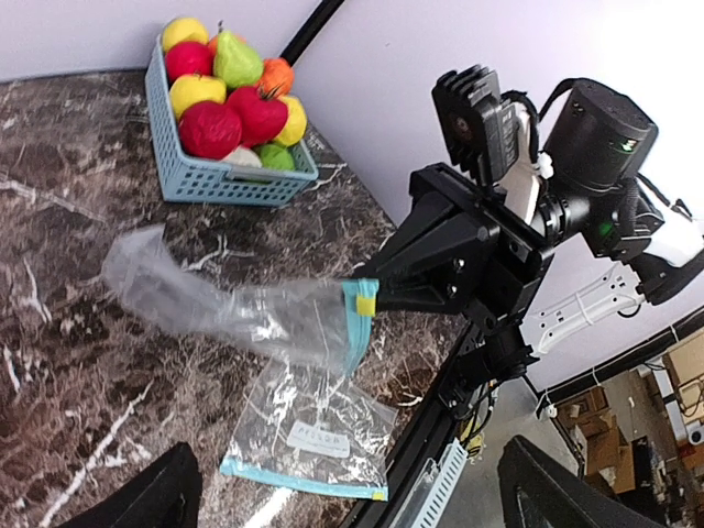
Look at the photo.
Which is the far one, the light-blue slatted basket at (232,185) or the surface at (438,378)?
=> surface at (438,378)
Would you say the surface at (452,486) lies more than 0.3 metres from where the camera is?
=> Yes
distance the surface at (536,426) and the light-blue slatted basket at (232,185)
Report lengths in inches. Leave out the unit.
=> 30.3
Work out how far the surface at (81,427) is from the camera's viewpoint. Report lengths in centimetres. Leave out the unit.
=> 24.8
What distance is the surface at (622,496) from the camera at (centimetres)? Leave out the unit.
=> 215.9
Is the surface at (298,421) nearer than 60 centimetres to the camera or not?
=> Yes
